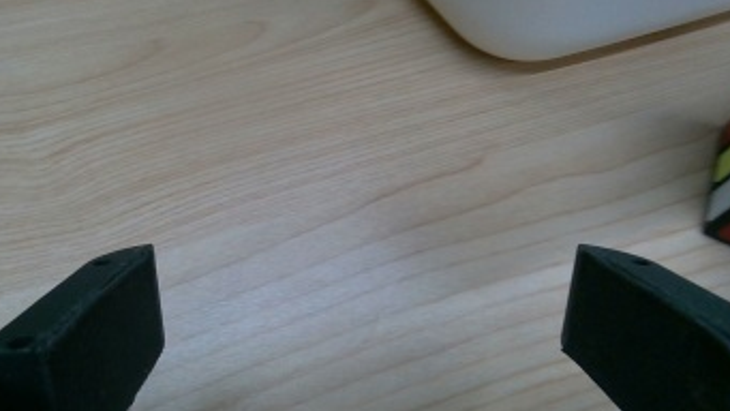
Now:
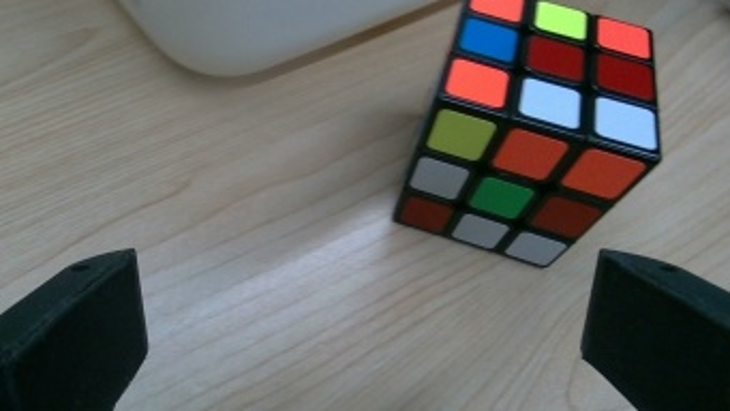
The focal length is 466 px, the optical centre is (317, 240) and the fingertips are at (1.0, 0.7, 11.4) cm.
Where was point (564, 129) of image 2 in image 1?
out of view
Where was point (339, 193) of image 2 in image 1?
[639, 195]
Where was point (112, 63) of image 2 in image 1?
[395, 33]
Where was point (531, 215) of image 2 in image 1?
out of view
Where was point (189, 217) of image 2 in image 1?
[484, 193]
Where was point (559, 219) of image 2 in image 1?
out of view
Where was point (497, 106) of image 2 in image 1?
out of view
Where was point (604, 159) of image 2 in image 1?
out of view
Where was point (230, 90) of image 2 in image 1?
[512, 75]
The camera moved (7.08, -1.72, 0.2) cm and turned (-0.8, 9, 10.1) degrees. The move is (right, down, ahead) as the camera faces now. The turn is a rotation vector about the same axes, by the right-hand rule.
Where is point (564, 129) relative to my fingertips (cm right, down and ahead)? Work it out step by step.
Same point in image 1: out of view, so can't triangulate
Depth by eye ≈ 11.3 cm
Right of the camera = (x − centre x) × depth ÷ focal length = (564 − 317) × 11.3 ÷ 466 = 6.0 cm
Down from the camera = (y − centre y) × depth ÷ focal length = (129 − 240) × 11.3 ÷ 466 = -2.7 cm
From the fingertips = (right, down, depth) − fingertips = (6.0, -2.7, 11.3) − (1.0, 0.7, 11.4) = (5.0, -3.4, -0.1) cm
Would closing now pinch that exact spot? no
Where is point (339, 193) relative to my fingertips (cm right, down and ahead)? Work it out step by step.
Same point in image 1: (639, 195)
Lens distortion: small
Corrected for the turn = (639, 195) rotated by (0.8, -9, -10.1) degrees = (530, 148)
Shift in x = 530 − 339 = 191 px
Pixels from centre = 530 − 317 = 213 px
Depth = (focal length × move right − pixels from centre × move ahead) ÷ shift = (466 × 7.08 − 213 × 0.2) ÷ 191 = (3299.28 − 42.6) ÷ 191 = 3256.68 ÷ 191 = 17.1 cm
Right of the camera = (x − centre x) × depth ÷ focal length = (339 − 317) × 17.1 ÷ 466 = 0.8 cm
Down from the camera = (y − centre y) × depth ÷ focal length = (193 − 240) × 17.1 ÷ 466 = -1.7 cm
From the fingertips = (right, down, depth) − fingertips = (0.8, -1.7, 17.1) − (1.0, 0.7, 11.4) = (-0.2, -2.4, 5.7) cm
Would closing now pinch that exact spot? no
